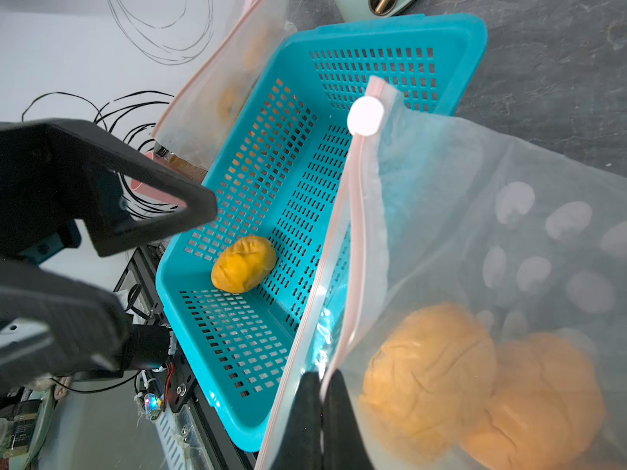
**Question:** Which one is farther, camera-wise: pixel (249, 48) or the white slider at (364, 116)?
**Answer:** pixel (249, 48)

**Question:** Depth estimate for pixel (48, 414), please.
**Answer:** 0.639 m

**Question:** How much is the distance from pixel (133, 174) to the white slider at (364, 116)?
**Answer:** 0.109 m

